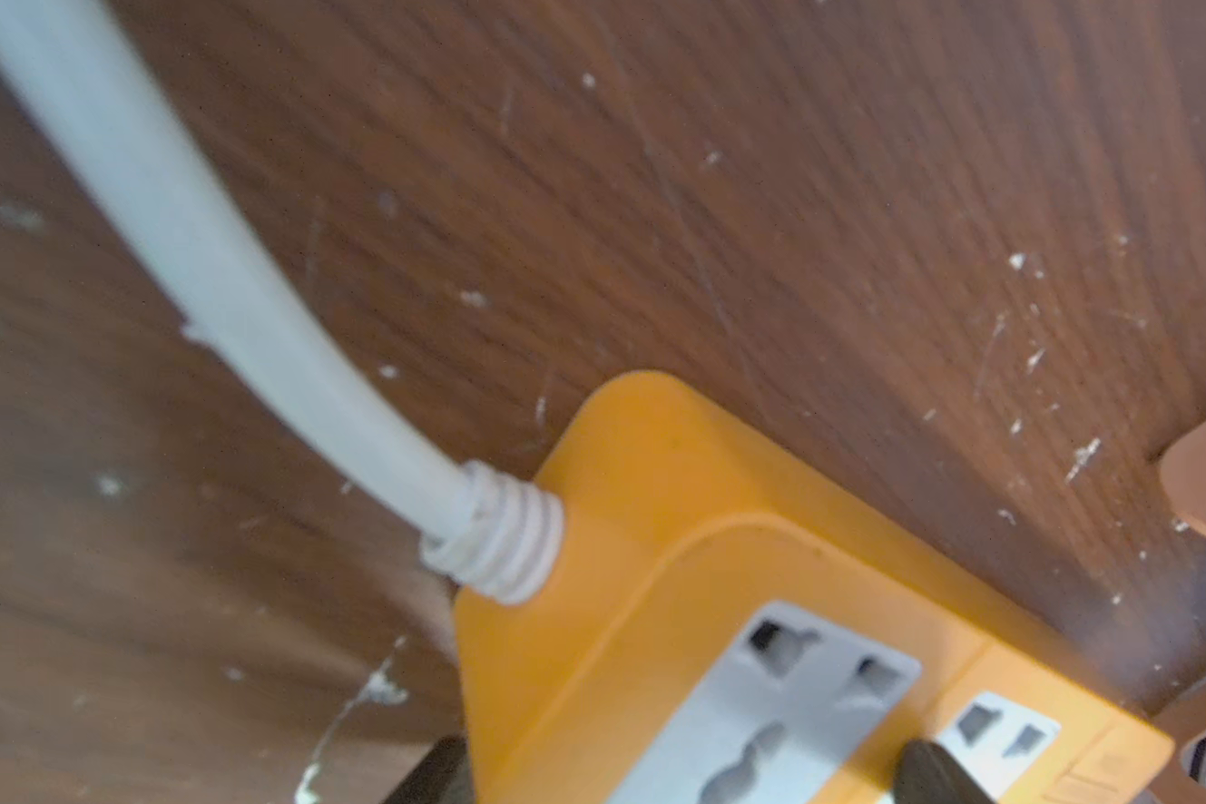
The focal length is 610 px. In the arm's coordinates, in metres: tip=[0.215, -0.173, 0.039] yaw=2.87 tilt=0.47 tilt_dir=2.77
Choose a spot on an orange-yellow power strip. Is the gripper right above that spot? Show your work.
Orange-yellow power strip: at (746, 637)
Going straight down, the gripper lands at: (683, 744)
Gap right in the image ≈ 0.001 m
Gap up in the image ≈ 0.037 m
Image right, in the arm's axes = (cos(yaw), sin(yaw)) = (cos(2.87), sin(2.87)) = (-0.963, 0.268)
Image up, in the arm's axes = (-sin(yaw), cos(yaw)) = (-0.268, -0.963)
Move = gap right × image right + gap up × image up = 0.001 × (-0.963, 0.268) + 0.037 × (-0.268, -0.963) = (-0.011, -0.035) m
New position = tip + move = (0.215, -0.173) + (-0.011, -0.035) = (0.204, -0.208) m
Length of the move = √((-0.011)² + (-0.035)²) = 0.037 m
Lined up (within 0.02 m)? 0.037 ≥ 0.02, so no
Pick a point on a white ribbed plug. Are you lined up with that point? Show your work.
White ribbed plug: at (497, 557)
Going straight down, the gripper lands at: (683, 744)
Gap right in the image ≈ -0.021 m
Gap up in the image ≈ 0.047 m
Image right, in the arm's axes = (cos(yaw), sin(yaw)) = (cos(2.87), sin(2.87)) = (-0.963, 0.268)
Image up, in the arm's axes = (-sin(yaw), cos(yaw)) = (-0.268, -0.963)
Move = gap right × image right + gap up × image up = -0.021 × (-0.963, 0.268) + 0.047 × (-0.268, -0.963) = (0.008, -0.051) m
New position = tip + move = (0.215, -0.173) + (0.008, -0.051) = (0.223, -0.224) m
Length of the move = √(0.008² + (-0.051)²) = 0.052 m
Lined up (within 0.02 m)? 0.052 ≥ 0.02, so no
